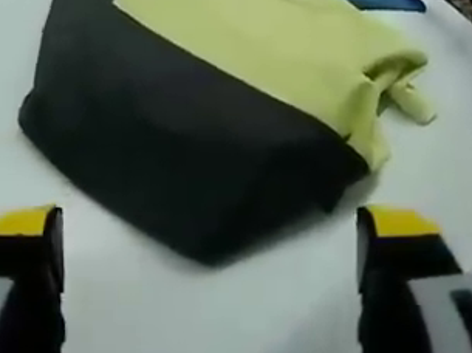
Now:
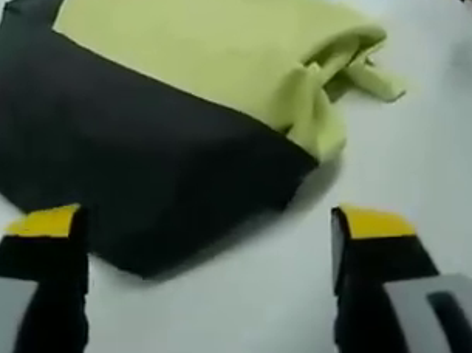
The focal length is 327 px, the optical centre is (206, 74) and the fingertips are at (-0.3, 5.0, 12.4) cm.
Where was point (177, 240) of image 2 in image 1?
[237, 231]
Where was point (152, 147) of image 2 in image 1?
[223, 137]
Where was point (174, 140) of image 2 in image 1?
[245, 133]
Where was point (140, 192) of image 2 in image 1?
[207, 180]
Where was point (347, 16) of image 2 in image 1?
[395, 37]
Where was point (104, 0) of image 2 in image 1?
out of view
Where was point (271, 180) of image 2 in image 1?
[322, 183]
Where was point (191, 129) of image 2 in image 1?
[260, 124]
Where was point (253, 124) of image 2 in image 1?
[321, 128]
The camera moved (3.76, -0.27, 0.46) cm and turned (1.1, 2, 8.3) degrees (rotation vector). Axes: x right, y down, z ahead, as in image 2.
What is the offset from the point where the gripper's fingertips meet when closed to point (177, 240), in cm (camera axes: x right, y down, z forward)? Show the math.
Same point in image 1: (237, 231)
Lens distortion: too large to triangulate
Depth ≈ 14.7 cm
Right of the camera ≈ -1.4 cm
Down from the camera ≈ 8.3 cm
Offset = (right, down, depth) - fingertips = (-1.4, 8.3, 14.7) - (-0.3, 5.0, 12.4) = (-1.1, 3.3, 2.3) cm
If I closed now, would that point be between the fingertips? no
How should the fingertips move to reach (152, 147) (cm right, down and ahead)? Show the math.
Same point in image 1: (223, 137)
Lens distortion: small
With the camera's turn undone = (223, 137) rotated by (-1.1, -2, -8.3) degrees = (221, 141)
Parallax in x = 221 - 152 = 69 px
Pixels from centre = 221 - 206 = 15 px
Depth = (focal length · move right - pixels from centre · move ahead) / parallax = (327 · 3.76 - 15 · 0.46) / 69 = (1229.52 - 6.9) / 69 = 1222.62 / 69 = 17.7 cm
Right of the camera ≈ -3.0 cm
Down from the camera ≈ 4.1 cm
Offset = (right, down, depth) - fingertips = (-3.0, 4.1, 17.7) - (-0.3, 5.0, 12.4) = (-2.7, -0.9, 5.3) cm
If I closed now, would that point be between the fingertips? no
